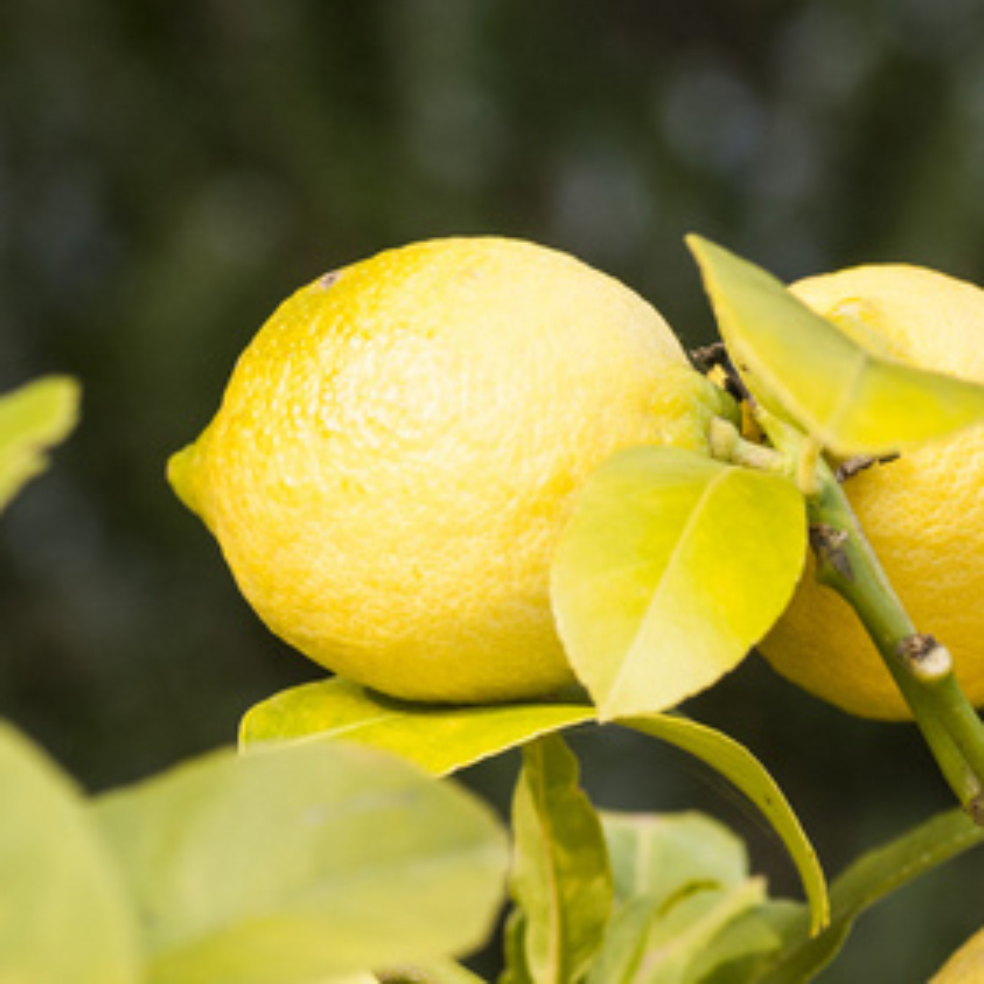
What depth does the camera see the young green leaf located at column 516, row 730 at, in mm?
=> 358 mm.
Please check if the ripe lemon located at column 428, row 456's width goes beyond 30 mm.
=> yes
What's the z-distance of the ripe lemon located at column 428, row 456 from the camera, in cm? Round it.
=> 37 cm from the camera.
